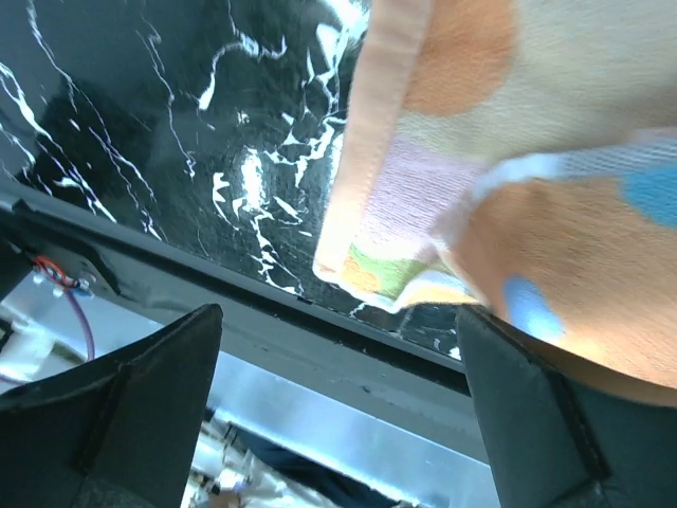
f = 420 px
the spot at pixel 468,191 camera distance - 13 centimeters
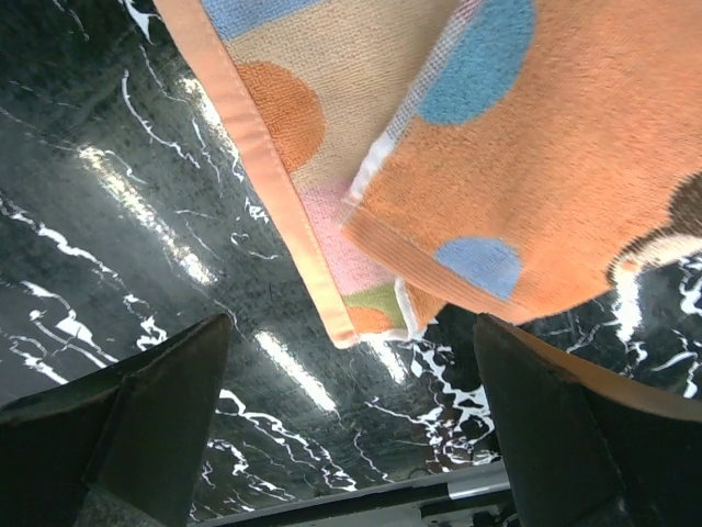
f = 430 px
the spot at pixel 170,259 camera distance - 20 centimeters
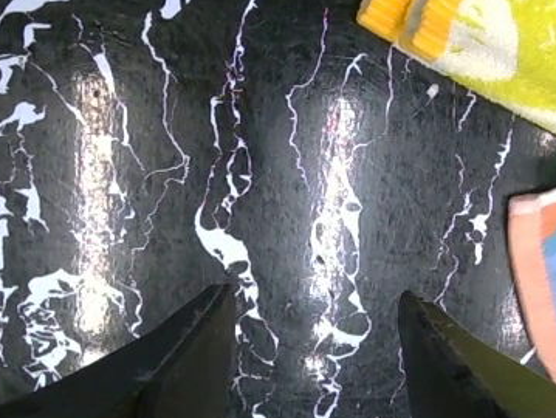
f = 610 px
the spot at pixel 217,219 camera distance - 28 centimeters
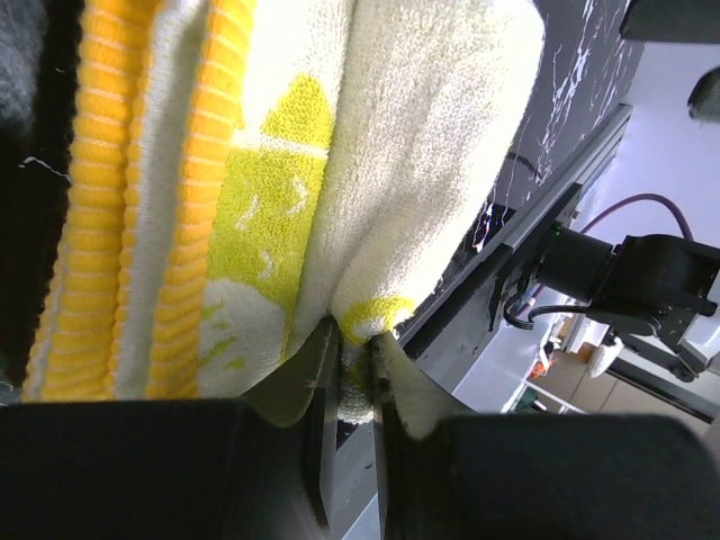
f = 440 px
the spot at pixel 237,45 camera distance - 9 centimeters
